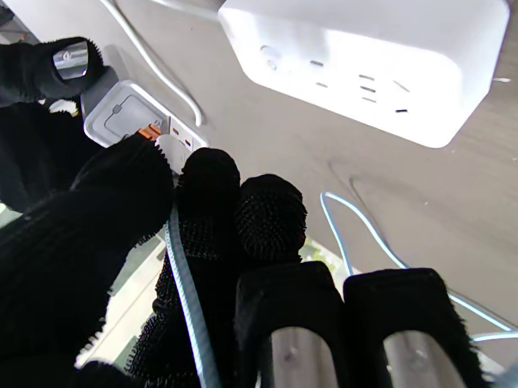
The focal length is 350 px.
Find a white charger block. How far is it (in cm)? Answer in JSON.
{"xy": [373, 47], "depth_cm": 11.4}
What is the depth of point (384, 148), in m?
0.216
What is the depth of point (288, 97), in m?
0.250
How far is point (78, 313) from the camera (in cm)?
6.4
